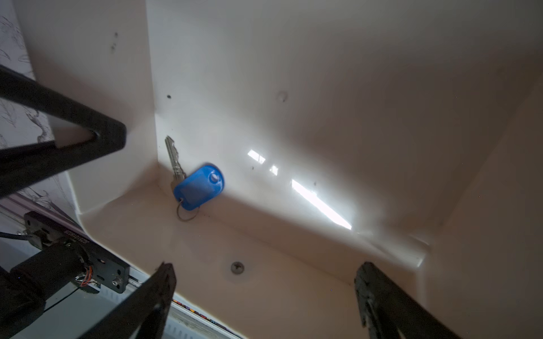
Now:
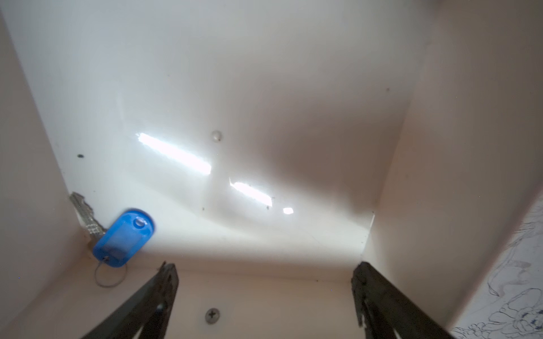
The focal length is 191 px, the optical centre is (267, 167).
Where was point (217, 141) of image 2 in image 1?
moved
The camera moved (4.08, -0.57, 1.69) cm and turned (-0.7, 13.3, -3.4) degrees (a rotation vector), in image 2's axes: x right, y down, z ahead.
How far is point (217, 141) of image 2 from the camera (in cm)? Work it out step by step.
Match in image 1: it moved, so can't triangulate
Estimated depth ≈ 10.0 cm
